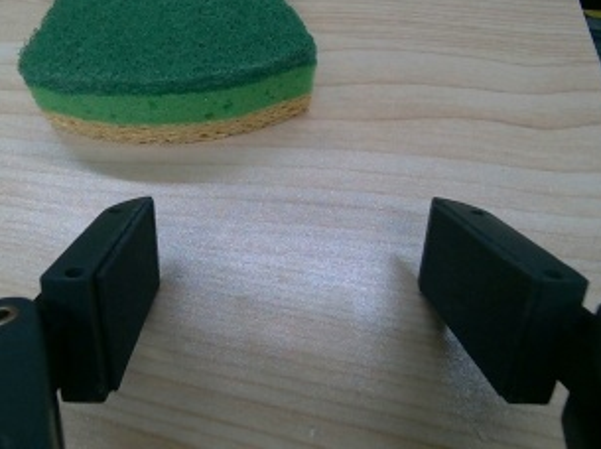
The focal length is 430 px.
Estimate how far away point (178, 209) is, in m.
0.12
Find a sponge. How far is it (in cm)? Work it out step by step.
Location: (168, 50)
Opposite edges: (18, 60), (316, 60)
Apparent size = 316 − 18 = 298 px
Actual size ≈ 7.7 cm
Distance = focal length × actual size ÷ apparent size = 430 × 7.7 ÷ 298 = 11.1 cm
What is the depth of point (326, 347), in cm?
10.1
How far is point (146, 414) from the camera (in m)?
0.09
